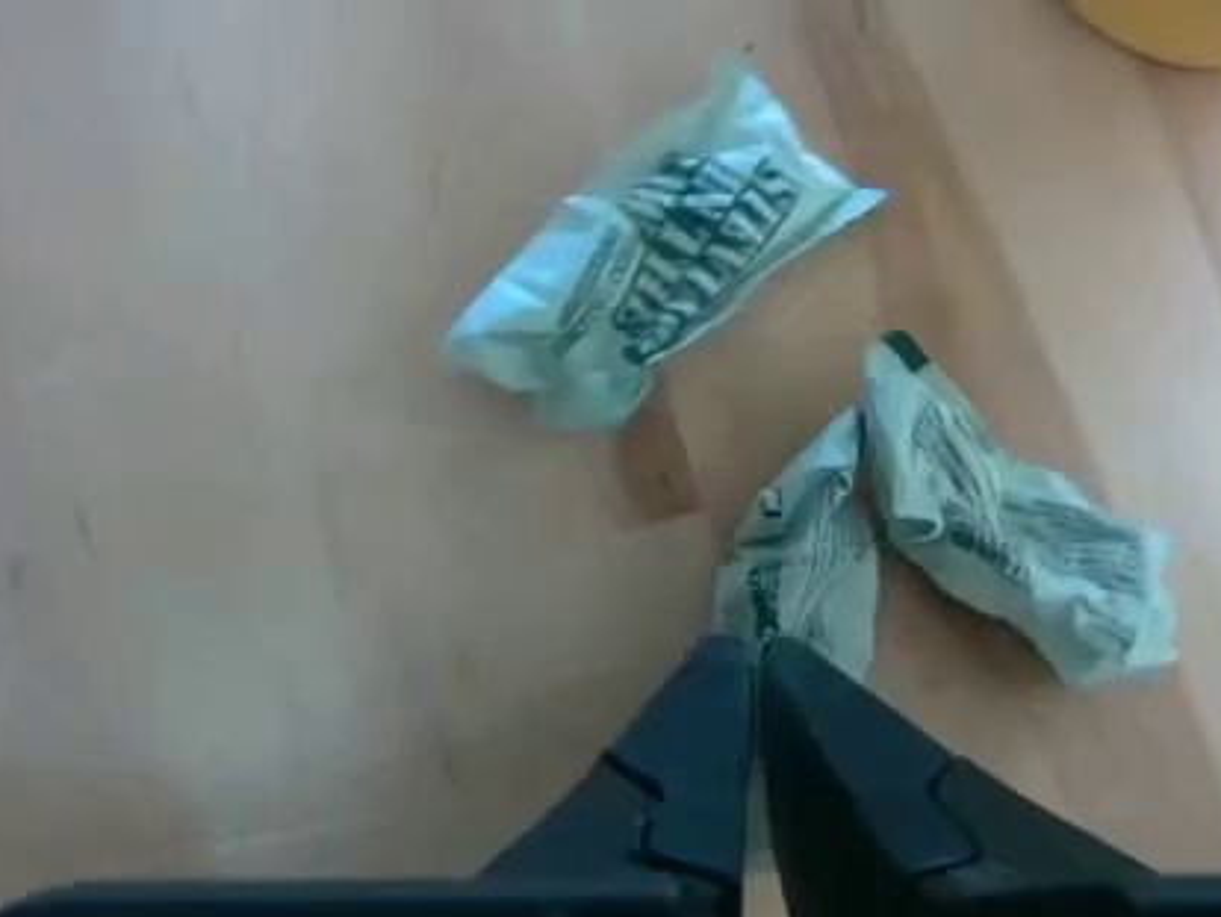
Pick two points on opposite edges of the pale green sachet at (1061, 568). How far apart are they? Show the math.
True size ≈ 5.0 cm
Edge pixels: (864, 414), (1175, 658)
Apparent size = √((1175 - 864)² + (658 - 414)²) = 395 px
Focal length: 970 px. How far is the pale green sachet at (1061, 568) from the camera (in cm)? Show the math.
Depth = focal length · true size / apparent size = 970 · 5.0 / 395 = 12.3 cm
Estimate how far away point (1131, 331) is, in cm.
13.8
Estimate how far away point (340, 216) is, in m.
0.115
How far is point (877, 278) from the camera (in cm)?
13.0
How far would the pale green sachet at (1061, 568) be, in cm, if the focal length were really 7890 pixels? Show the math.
Depth = focal length · true size / apparent size = 7890 · 5.0 / 395 = 99.9 cm
